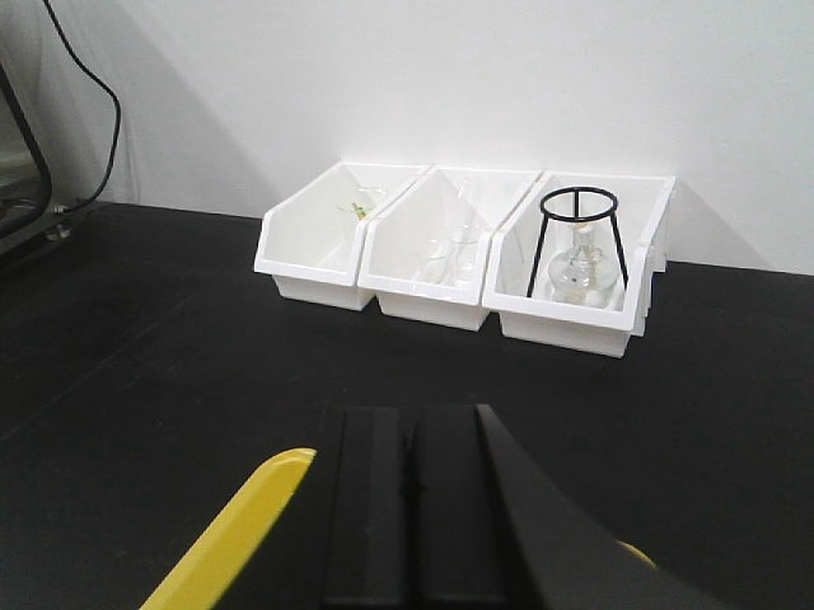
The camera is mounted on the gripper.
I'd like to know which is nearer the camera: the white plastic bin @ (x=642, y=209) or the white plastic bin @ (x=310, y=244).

the white plastic bin @ (x=642, y=209)

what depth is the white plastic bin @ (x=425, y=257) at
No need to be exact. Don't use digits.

thirty-three inches

